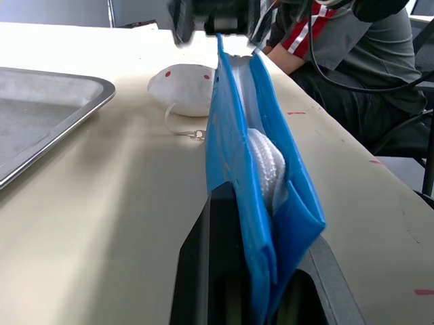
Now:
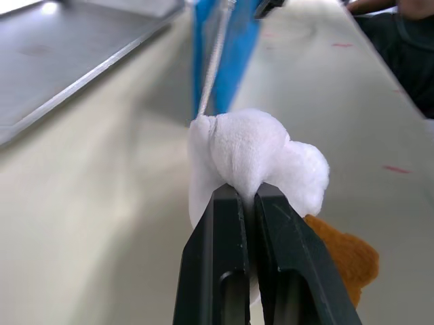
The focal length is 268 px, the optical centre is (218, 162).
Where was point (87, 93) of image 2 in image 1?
out of view
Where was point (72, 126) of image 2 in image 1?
out of view
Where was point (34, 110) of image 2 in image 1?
out of view
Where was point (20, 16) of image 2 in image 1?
out of view
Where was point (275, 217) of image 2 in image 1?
on the gripper
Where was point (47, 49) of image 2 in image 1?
out of view
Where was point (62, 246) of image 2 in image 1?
out of view
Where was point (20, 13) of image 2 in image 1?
out of view
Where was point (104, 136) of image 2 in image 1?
out of view
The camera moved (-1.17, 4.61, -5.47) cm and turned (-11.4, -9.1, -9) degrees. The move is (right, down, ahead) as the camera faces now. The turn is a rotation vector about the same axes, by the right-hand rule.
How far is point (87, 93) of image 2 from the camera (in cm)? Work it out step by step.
Same point in image 1: out of view, so can't triangulate
Depth by eye: about 20.9 cm
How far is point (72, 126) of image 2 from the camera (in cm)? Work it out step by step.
Same point in image 1: out of view, so can't triangulate
Depth by eye: about 18.4 cm
